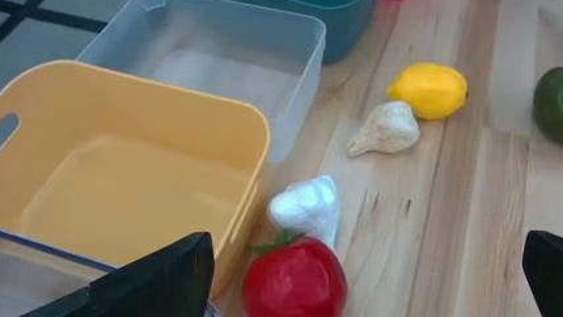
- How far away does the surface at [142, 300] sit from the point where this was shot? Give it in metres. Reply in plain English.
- Along the camera's viewing axis, the surface at [142, 300] is 0.08 m out.
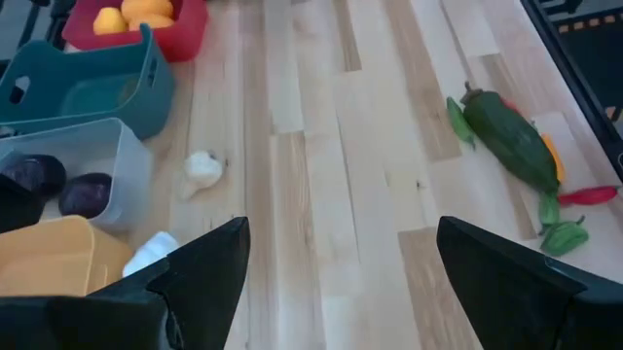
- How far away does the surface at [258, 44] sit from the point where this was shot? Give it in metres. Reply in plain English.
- Along the camera's viewing axis, the surface at [258, 44] is 0.47 m out.
